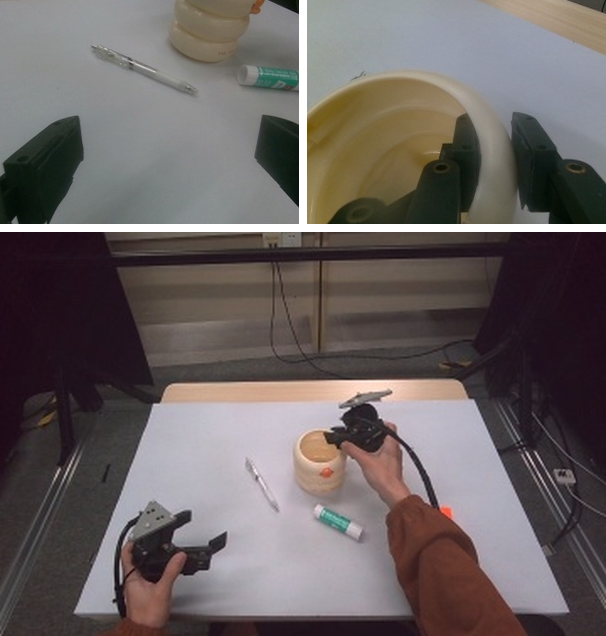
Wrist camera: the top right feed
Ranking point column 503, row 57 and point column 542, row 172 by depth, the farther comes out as point column 503, row 57.
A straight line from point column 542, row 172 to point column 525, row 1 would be 0.327 m long.
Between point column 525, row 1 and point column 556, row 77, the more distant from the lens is point column 525, row 1.
